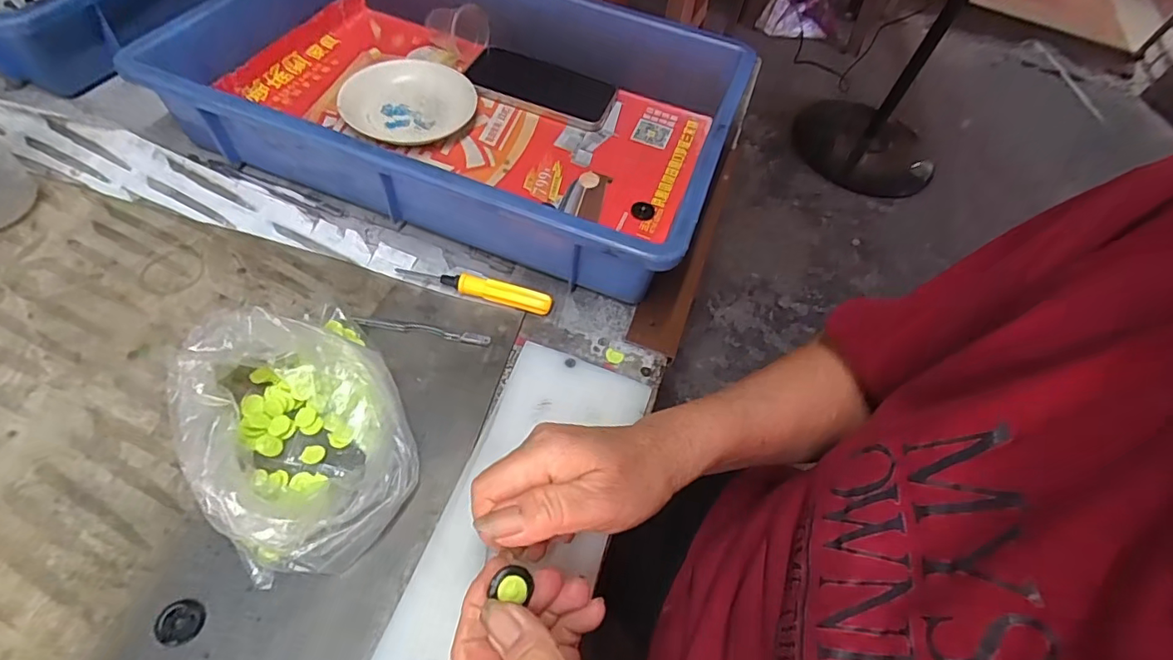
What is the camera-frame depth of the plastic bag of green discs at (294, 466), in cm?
30.1
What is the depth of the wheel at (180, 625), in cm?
26.9
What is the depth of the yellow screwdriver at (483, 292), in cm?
40.3
